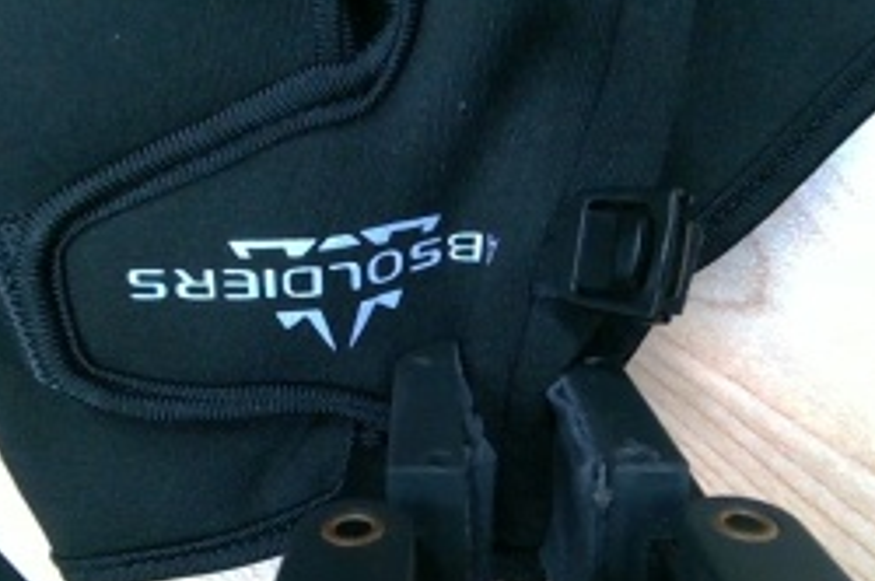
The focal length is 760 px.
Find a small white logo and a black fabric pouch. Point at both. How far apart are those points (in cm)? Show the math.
Small white logo: pixel (295, 271), depth ≈ 7.8 cm
Black fabric pouch: pixel (306, 152), depth ≈ 7.4 cm
Gap in the image plane ≈ 1.1 cm
Depth gap = 7.8 - 7.4 = 0.4 cm
Straight-line distance = √(gap in the image plane² + depth gap²) = √(1.1² + 0.4²) = 1.2 cm
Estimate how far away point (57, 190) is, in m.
0.076
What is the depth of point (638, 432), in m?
0.074
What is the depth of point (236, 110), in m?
0.072
